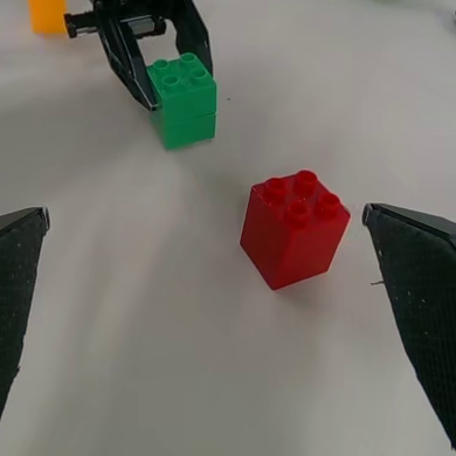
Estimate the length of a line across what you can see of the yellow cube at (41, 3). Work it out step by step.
Physical size ≈ 3.0 cm
Endpoints: (27, 3), (66, 3)
Apparent size = 66 - 27 = 39 px
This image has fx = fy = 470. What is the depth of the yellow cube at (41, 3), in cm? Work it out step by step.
Depth = focal length × physical size / apparent size = 470 × 3.0 / 39 = 36.2 cm
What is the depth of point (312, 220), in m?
0.189
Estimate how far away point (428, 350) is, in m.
0.079
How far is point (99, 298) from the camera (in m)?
0.196
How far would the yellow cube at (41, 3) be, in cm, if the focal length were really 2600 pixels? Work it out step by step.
Depth = focal length × physical size / apparent size = 2600 × 3.0 / 39 = 200.0 cm
